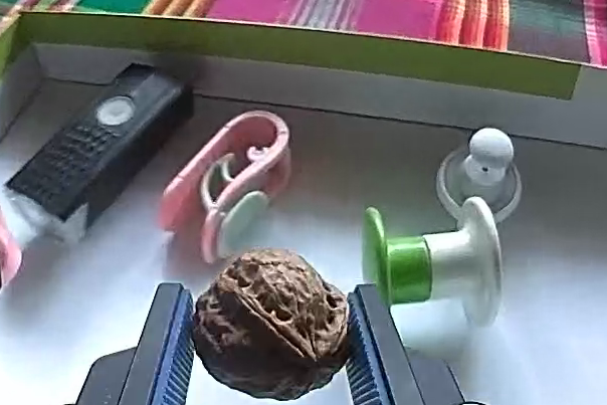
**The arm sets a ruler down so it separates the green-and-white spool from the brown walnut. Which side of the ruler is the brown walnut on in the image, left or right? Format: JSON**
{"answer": "left"}

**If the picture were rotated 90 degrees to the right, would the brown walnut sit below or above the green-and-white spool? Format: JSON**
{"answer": "above"}

